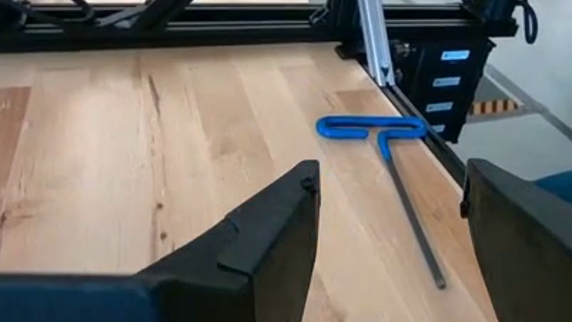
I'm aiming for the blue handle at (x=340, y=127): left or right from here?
Left
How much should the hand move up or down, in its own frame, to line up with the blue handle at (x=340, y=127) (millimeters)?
Down: 111 millimeters
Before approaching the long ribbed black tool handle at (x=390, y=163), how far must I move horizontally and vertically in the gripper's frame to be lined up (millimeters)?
Right: 17 millimeters and down: 127 millimeters
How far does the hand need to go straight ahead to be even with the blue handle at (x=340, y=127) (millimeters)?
Approx. 289 millimeters
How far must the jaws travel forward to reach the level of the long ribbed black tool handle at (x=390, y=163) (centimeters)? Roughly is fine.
Approx. 25 centimeters
